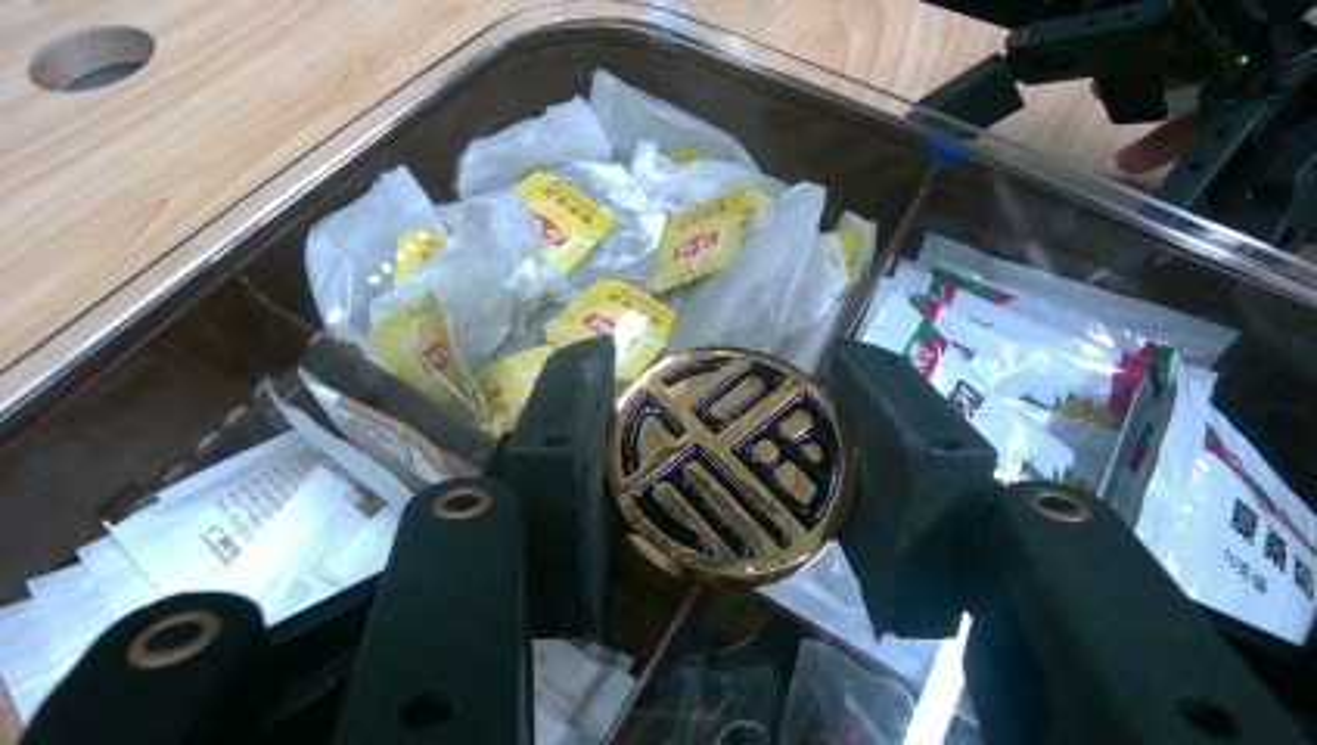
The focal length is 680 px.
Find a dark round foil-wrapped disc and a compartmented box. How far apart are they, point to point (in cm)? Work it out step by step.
Dark round foil-wrapped disc: at (728, 448), depth ≈ 8.5 cm
Compartmented box: at (138, 411), depth ≈ 14.6 cm
Difference in the image plane ≈ 12.2 cm
Depth difference = 14.6 - 8.5 = 6.1 cm
Straight-line distance = √(difference in the image plane² + depth difference²) = √(12.2² + 6.1²) = 13.6 cm
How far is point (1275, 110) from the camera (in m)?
0.176
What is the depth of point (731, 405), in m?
0.089
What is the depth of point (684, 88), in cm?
20.0
